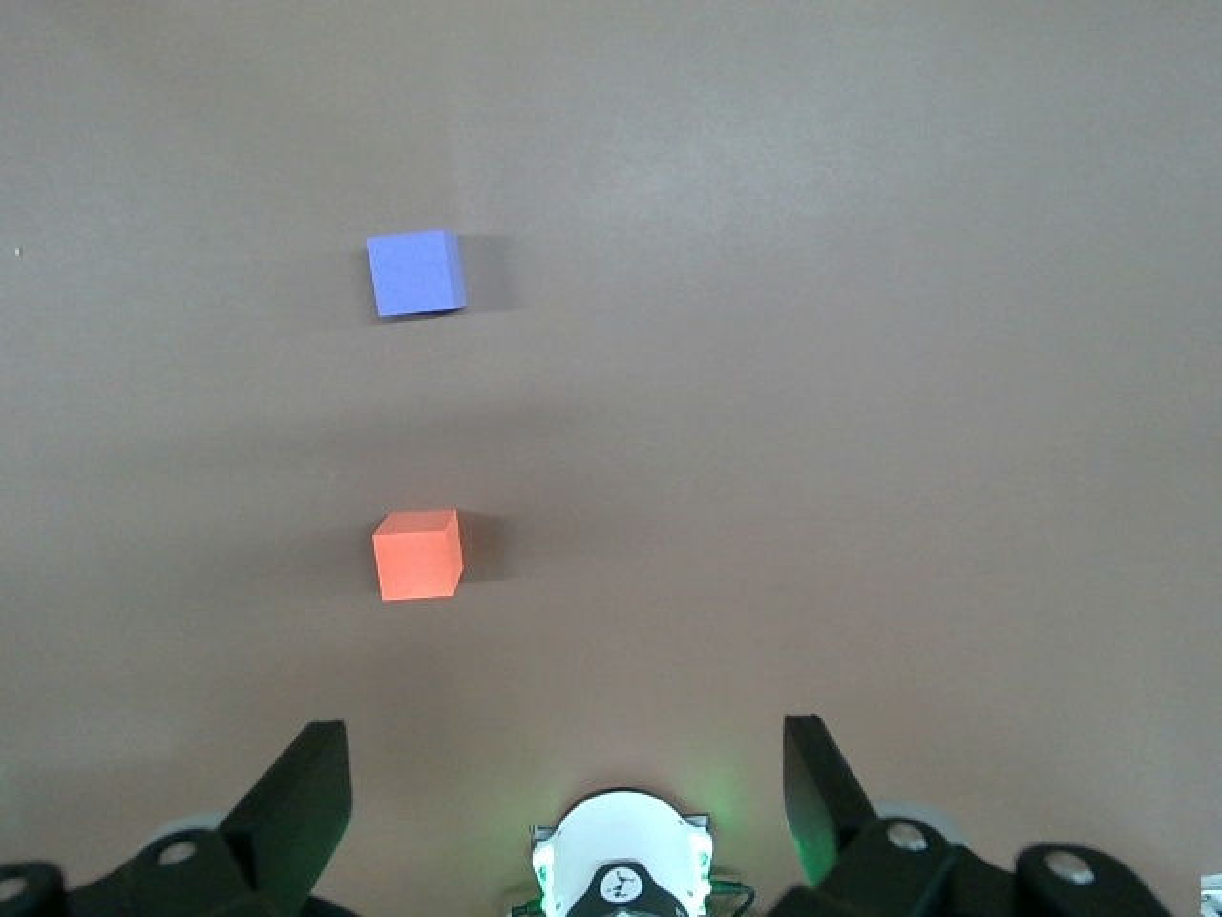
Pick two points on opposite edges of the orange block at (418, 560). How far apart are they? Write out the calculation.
Physical size ≈ 7.5 cm
Opposite edges: (415, 513), (421, 597)
Size in pixels = sqrt((421 - 415)^2 + (597 - 513)^2) = 84 px
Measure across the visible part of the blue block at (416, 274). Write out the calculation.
Physical size ≈ 6.0 cm
Opposite edges: (412, 233), (421, 312)
Size in pixels = sqrt((421 - 412)^2 + (312 - 233)^2) = 80 px
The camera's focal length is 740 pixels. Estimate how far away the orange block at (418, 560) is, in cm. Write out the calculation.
Distance from the camera = focal length * physical size / size in pixels = 740 * 7.5 / 84 = 66.1 cm
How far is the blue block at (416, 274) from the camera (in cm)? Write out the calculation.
Distance from the camera = focal length * physical size / size in pixels = 740 * 6.0 / 80 = 55.5 cm
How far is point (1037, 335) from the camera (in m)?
0.645
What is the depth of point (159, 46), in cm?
57.5
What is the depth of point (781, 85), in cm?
59.0
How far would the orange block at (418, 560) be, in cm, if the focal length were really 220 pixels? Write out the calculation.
Distance from the camera = focal length * physical size / size in pixels = 220 * 7.5 / 84 = 19.6 cm
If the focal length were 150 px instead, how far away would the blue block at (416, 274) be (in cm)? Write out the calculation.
Distance from the camera = focal length * physical size / size in pixels = 150 * 6.0 / 80 = 11.2 cm
